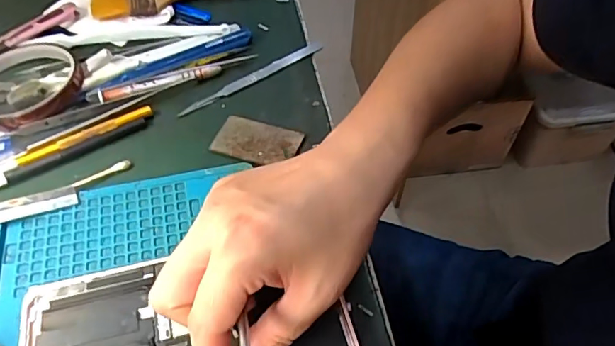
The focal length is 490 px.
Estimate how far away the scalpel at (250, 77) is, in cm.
38.7
